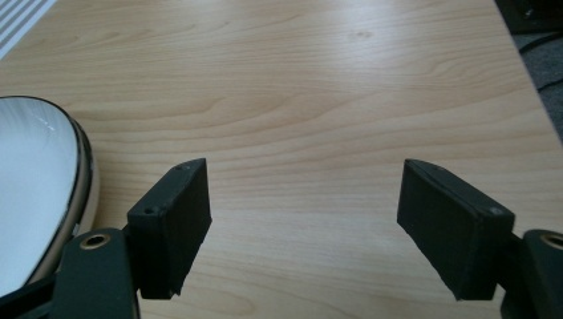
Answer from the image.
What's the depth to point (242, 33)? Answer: I'd say 9.9 in.
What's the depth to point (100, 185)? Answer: I'd say 7.5 in.
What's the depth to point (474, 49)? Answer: I'd say 7.7 in.
